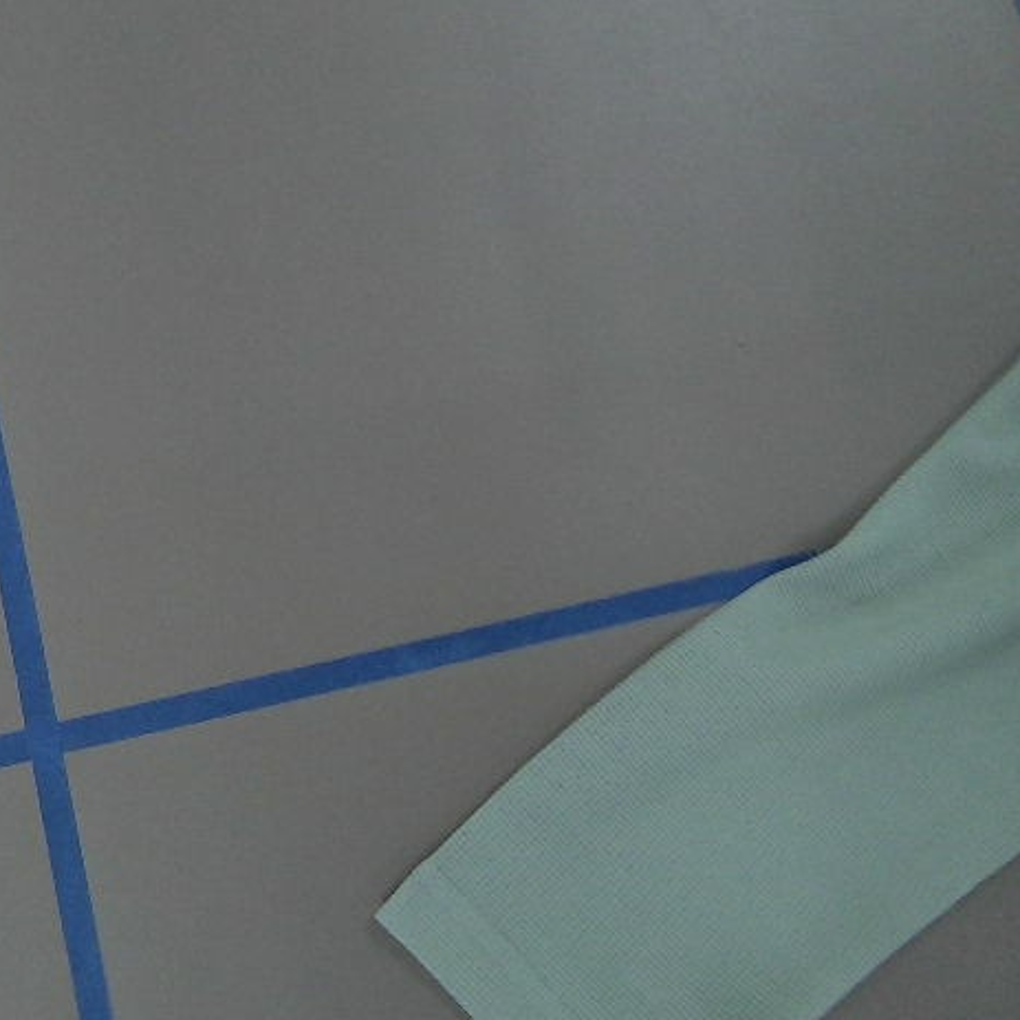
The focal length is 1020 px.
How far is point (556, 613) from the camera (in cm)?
34.2
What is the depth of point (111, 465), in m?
0.336
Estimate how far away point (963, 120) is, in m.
0.375
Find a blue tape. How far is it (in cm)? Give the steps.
Position in the image: (155, 717)
Opposite edges: (65, 737), (767, 577)
Size in pixels = √((767 - 65)² + (737 - 577)²) = 720 px
True size ≈ 23.8 cm
Depth = focal length × true size / size in pixels = 1020 × 23.8 / 720 = 33.7 cm
